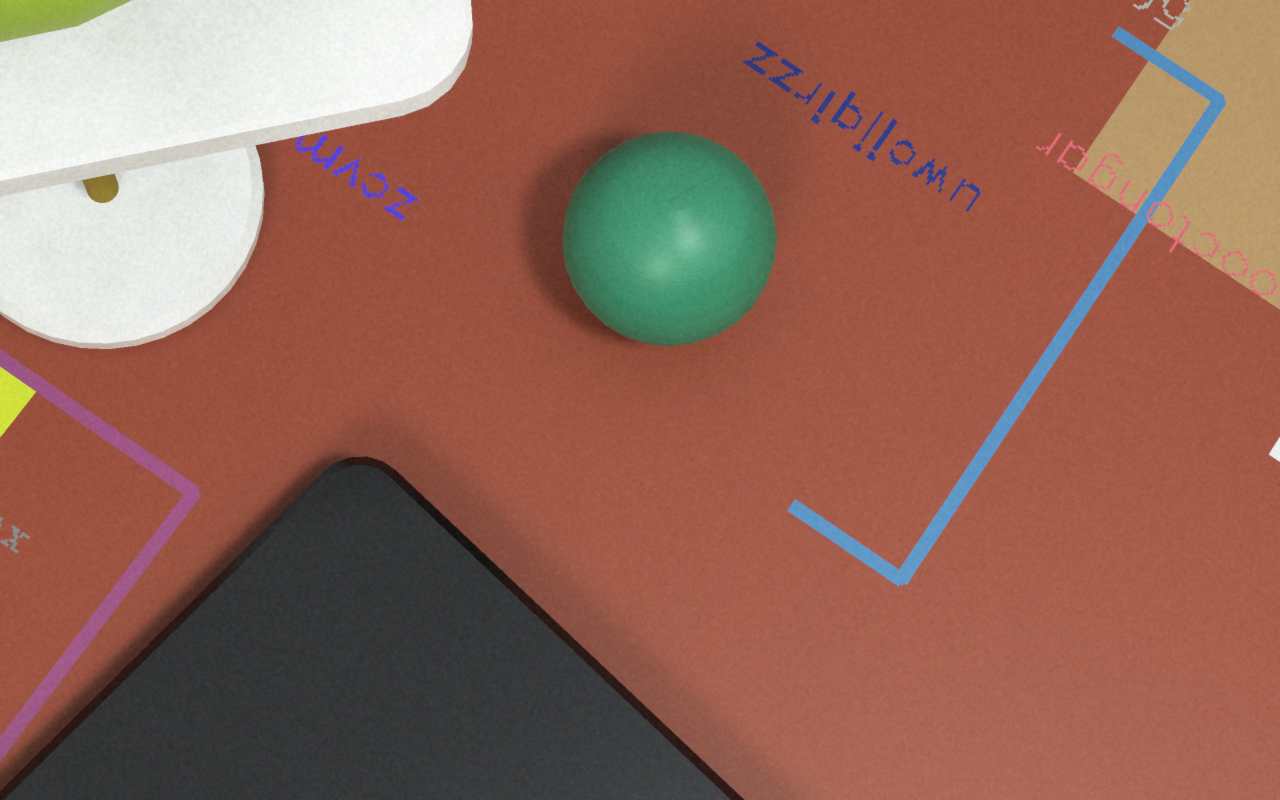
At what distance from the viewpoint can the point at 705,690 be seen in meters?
0.478

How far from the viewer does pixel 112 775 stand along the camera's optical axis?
1.491 feet

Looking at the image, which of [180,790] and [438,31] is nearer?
[438,31]

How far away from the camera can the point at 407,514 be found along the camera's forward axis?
0.470 metres

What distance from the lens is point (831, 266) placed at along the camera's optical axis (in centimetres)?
50.1

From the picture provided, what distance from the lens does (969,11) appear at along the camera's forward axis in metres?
0.517

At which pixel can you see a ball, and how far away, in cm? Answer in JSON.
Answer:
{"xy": [669, 238], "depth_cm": 45.9}

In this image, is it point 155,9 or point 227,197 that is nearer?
point 155,9

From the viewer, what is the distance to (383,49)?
0.360 metres

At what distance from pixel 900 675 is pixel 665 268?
90mm

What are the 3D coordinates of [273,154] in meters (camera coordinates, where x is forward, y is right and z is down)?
(0.498, -0.071, -0.047)

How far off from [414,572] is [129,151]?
13.5 cm

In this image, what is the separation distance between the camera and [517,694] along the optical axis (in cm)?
46.3

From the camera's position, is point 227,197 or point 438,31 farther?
point 227,197

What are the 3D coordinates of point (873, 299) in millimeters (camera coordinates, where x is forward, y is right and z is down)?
(500, 45, -20)

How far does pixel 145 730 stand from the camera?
45.7 cm

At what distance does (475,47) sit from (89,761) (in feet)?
0.515

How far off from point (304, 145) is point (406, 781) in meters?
0.126
